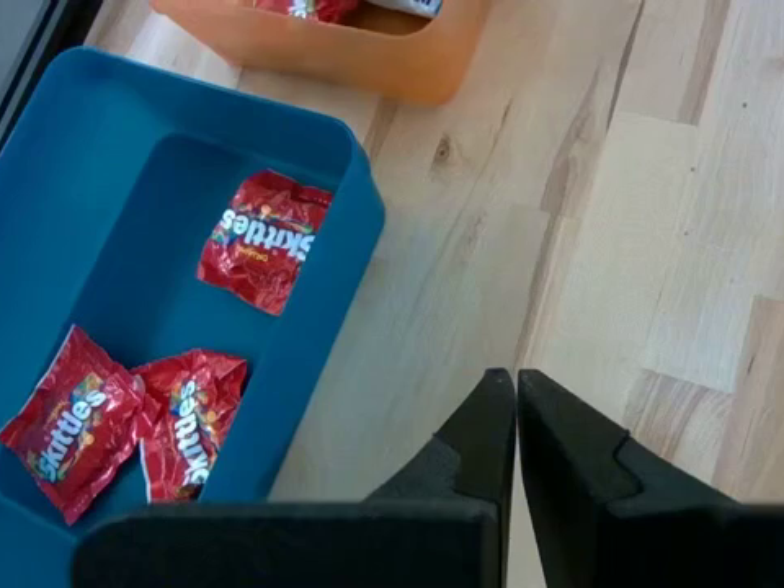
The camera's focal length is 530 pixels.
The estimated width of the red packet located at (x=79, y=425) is 7.8 centimeters.
